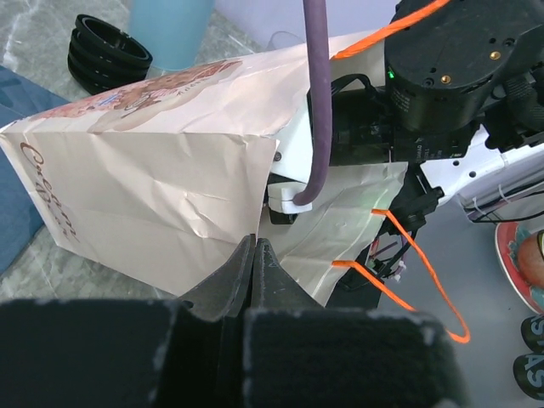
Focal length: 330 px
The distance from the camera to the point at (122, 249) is twenty-two centimetres.
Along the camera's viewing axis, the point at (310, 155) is eighteen centimetres out.
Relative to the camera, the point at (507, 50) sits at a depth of fourteen centimetres.
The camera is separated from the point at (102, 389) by three centimetres.
